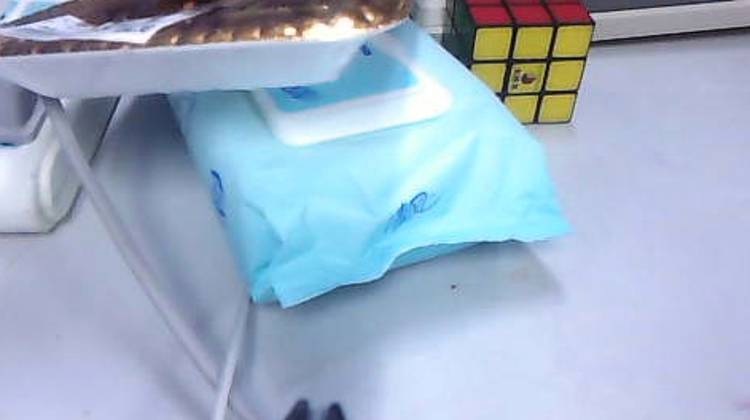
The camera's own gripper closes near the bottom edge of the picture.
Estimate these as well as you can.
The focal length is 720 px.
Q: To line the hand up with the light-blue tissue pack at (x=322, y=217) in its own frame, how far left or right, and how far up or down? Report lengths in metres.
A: Shift 0.014 metres to the left and 0.066 metres down.
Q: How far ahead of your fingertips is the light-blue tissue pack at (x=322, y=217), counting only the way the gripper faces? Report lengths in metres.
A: 0.130 metres ahead.
